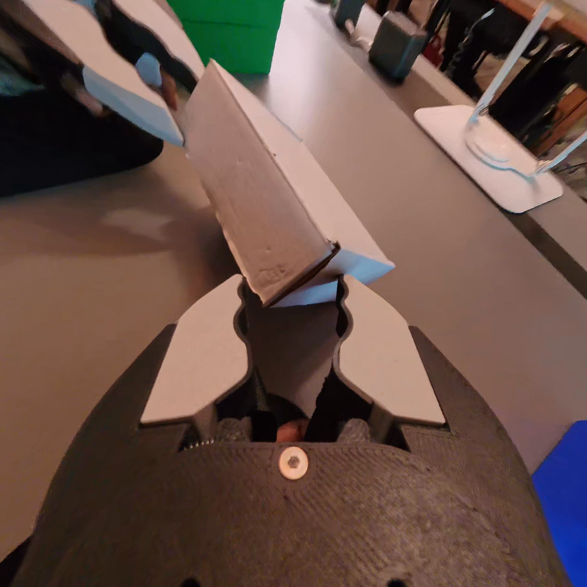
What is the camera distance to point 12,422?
0.455 feet

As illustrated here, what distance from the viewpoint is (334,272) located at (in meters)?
0.14

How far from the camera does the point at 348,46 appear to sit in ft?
1.51

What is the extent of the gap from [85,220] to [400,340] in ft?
0.81

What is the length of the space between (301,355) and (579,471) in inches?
7.84

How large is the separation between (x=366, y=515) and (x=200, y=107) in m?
0.21

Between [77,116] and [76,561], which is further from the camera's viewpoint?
[77,116]

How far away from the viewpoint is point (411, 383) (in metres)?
0.07

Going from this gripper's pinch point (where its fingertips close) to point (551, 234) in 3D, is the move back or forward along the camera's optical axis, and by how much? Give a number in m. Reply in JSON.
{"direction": "forward", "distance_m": 0.187}

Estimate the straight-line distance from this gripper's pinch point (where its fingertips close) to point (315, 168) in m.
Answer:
0.09

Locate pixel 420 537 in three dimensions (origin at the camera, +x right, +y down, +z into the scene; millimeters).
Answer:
(21, 40, 41)

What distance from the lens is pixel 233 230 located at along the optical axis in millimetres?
148

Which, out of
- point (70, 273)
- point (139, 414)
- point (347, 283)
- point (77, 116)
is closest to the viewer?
point (139, 414)

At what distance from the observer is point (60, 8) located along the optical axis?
134 mm

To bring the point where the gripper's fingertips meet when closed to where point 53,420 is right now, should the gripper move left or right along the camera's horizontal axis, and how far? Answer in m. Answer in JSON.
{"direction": "left", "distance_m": 0.139}

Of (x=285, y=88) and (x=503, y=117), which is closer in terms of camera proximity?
(x=285, y=88)

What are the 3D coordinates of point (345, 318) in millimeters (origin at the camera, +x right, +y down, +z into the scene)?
(21, 10, 99)

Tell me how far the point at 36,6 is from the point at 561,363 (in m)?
0.47

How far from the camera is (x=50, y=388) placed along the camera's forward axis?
0.15 m

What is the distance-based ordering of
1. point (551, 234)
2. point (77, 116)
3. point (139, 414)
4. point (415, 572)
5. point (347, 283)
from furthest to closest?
point (551, 234)
point (77, 116)
point (347, 283)
point (139, 414)
point (415, 572)

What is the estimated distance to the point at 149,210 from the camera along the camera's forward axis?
217mm

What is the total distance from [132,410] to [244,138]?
140mm

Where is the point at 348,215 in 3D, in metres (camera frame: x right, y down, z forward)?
(0.037, -0.052, 0.163)

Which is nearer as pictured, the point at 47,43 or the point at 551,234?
the point at 47,43

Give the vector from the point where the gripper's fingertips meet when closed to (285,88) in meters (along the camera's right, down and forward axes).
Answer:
(-0.011, -0.284, 0.206)

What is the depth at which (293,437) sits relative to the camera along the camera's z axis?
0.517 feet

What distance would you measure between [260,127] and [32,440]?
21.6 cm
